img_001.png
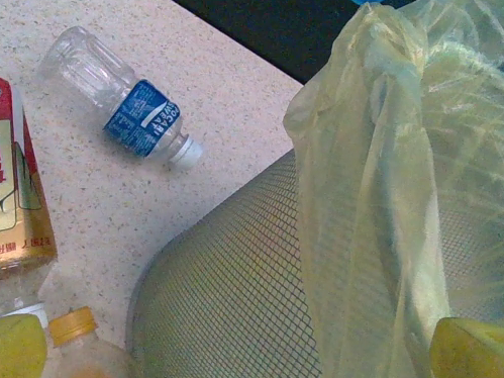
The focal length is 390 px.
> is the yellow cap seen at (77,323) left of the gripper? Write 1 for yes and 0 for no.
1
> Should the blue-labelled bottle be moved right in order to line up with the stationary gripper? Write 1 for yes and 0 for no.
1
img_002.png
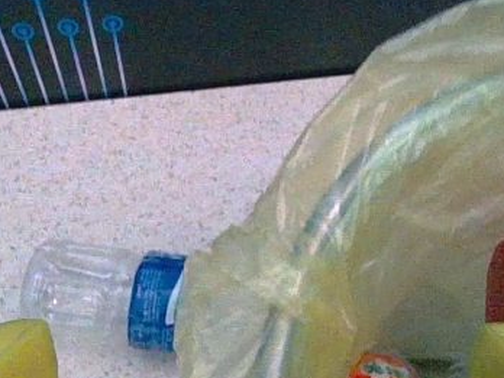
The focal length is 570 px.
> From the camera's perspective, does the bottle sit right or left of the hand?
left
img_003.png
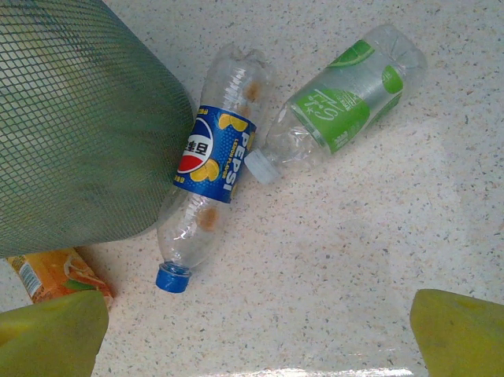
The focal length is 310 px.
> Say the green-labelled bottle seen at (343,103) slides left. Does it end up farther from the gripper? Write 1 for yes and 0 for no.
0
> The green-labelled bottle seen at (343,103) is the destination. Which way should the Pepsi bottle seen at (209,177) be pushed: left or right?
right
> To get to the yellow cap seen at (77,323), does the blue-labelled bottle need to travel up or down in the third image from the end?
down
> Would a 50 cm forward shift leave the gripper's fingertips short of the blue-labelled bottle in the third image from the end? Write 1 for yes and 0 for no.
0
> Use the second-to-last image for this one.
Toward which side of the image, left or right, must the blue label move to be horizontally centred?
right
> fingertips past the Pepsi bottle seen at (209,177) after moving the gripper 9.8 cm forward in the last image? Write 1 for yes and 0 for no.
0
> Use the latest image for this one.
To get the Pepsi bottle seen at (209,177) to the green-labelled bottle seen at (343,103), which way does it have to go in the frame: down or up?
up
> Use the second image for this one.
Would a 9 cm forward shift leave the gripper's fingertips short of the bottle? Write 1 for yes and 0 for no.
1
